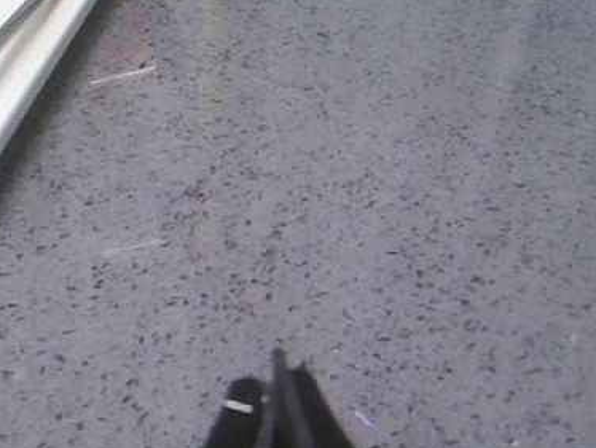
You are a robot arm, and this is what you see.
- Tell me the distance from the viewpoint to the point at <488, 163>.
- Roughly 10.3 inches.
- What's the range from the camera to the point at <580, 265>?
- Roughly 8.7 inches from the viewpoint.
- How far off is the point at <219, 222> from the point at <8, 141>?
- 3.1 inches or so.
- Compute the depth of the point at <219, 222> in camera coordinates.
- 8.8 inches from the camera.
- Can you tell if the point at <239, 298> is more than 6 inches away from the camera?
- yes
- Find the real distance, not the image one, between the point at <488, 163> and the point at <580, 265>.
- Close to 2.1 inches.
